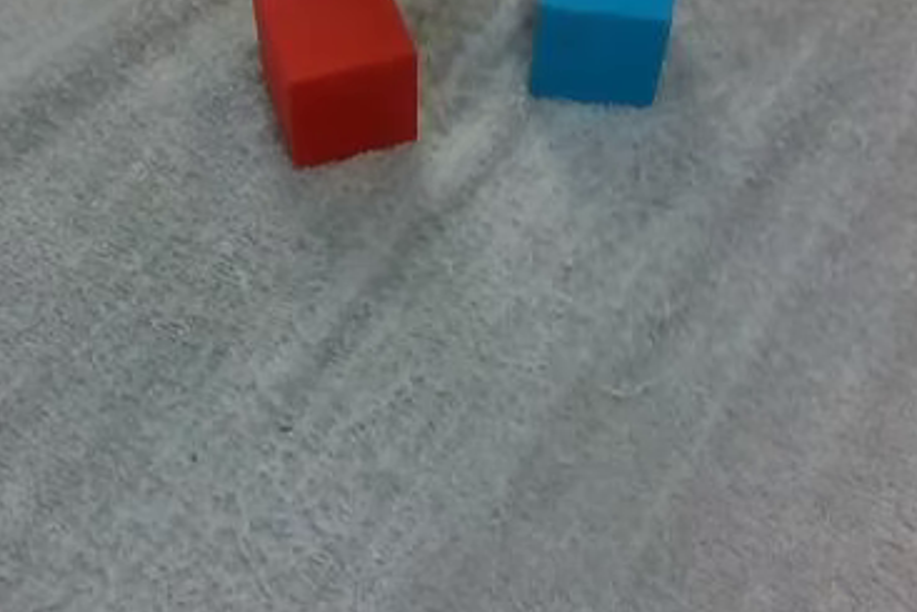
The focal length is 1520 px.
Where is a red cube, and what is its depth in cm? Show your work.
Location: (331, 28)
Edges: (268, 79), (414, 43)
Span in pixels = √((414 − 268)² + (79 − 43)²) = 150 px
Actual span ≈ 4.3 cm
Distance from the camera = focal length × actual span / span in pixels = 1520 × 4.3 / 150 = 43.6 cm
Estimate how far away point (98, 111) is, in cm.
46.0
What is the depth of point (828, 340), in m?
0.42
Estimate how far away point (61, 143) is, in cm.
45.3
